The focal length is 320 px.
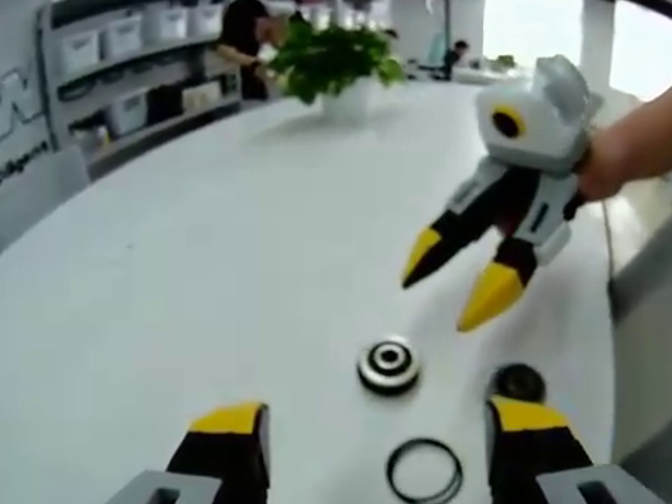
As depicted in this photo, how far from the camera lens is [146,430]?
0.185m

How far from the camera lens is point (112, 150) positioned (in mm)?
1563

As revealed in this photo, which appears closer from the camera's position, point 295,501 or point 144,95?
point 295,501

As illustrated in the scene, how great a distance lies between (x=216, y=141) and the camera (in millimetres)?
818

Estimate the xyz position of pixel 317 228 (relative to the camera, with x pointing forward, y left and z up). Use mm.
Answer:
(383, 23, 29)

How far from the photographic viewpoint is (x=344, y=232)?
0.370m

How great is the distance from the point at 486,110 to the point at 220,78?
2924 millimetres

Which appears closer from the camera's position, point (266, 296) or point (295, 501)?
point (295, 501)

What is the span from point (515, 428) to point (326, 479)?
13.3cm

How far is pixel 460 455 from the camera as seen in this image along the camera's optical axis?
0.156 metres

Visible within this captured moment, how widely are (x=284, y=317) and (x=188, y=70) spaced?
9.279 ft

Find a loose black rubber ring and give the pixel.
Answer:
[422, 473]

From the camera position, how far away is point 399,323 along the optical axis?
0.253 meters

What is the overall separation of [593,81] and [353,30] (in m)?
5.047

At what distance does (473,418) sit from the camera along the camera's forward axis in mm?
175

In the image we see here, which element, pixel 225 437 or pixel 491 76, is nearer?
pixel 225 437

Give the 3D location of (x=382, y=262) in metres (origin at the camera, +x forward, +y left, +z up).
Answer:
(0.319, -0.047, -0.011)

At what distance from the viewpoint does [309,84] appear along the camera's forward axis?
2.414ft
